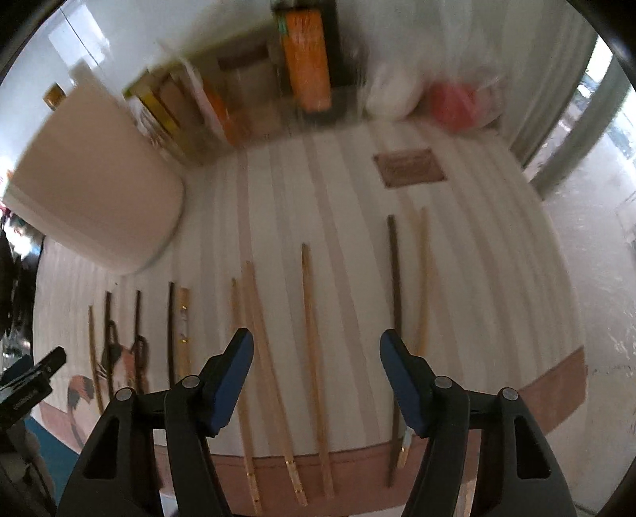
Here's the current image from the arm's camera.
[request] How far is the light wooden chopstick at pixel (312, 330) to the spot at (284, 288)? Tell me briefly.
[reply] About 4.2 cm, straight-line.
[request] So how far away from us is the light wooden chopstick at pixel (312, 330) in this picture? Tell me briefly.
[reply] About 19.4 cm from the camera.
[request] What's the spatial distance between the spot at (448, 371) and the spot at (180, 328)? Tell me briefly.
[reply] About 24.3 cm, straight-line.
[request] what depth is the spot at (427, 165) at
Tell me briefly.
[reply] 22.7 cm or so.
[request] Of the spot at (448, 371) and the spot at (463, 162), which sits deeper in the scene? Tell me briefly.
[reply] The spot at (463, 162) sits farther back.
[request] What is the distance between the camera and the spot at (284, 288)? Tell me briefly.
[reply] It's roughly 20.7 cm from the lens.
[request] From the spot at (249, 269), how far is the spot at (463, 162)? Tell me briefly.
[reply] That's roughly 25.5 cm.
